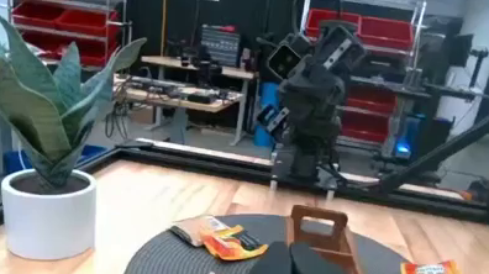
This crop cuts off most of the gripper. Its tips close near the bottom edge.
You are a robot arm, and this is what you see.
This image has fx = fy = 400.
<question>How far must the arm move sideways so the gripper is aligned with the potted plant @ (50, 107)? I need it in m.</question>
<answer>0.194 metres left.</answer>
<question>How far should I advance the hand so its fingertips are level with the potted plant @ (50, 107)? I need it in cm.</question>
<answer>26.6 centimetres.</answer>
